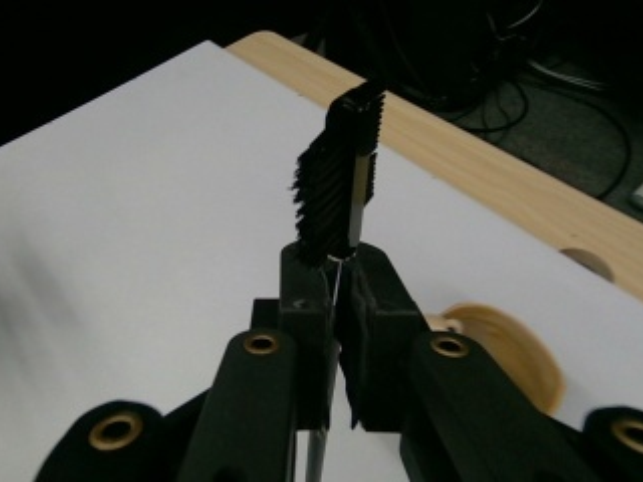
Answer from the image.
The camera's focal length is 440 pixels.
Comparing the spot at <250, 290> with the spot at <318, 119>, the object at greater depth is the spot at <318, 119>.
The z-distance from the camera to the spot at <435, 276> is 0.37 m.
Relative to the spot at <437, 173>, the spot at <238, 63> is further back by 0.10 m.
